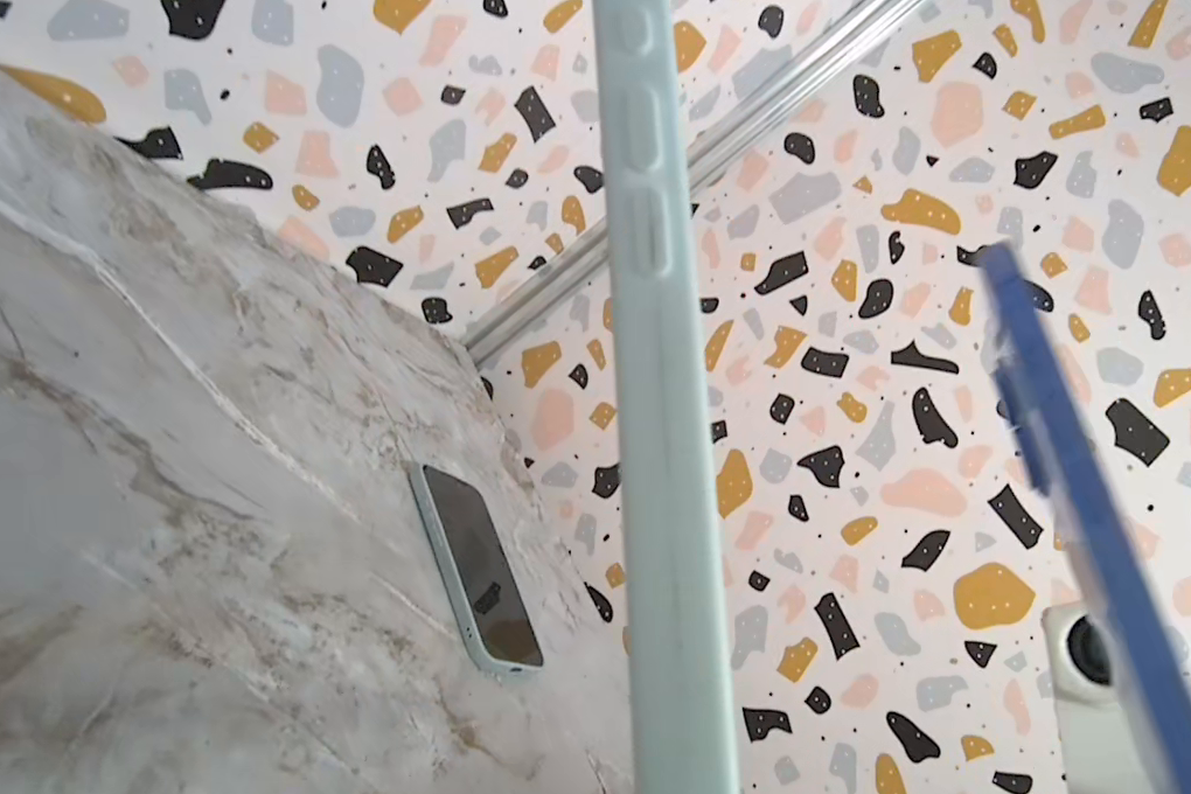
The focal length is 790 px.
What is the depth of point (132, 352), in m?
0.375
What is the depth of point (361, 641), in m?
0.401
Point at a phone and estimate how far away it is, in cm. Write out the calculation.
Position in the image: (452, 506)
Opposite edges: (443, 470), (510, 672)
Apparent span = √((510 - 443)² + (672 - 470)²) = 213 px
True span ≈ 14.6 cm
Depth = focal length × true span / apparent span = 790 × 14.6 / 213 = 54.2 cm
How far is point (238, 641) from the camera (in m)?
0.331
